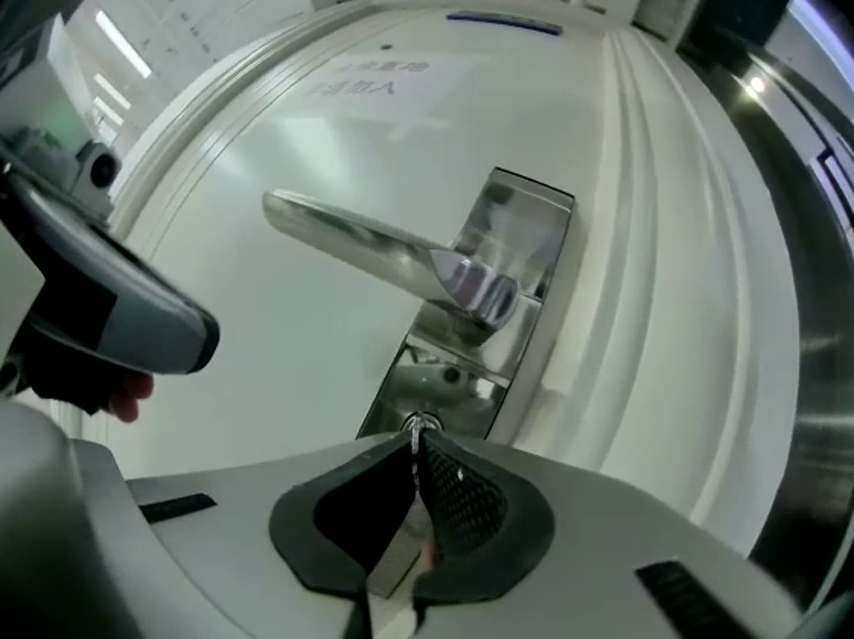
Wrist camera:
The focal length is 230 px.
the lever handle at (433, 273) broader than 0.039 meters No
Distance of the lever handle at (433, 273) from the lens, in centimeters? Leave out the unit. 7.7
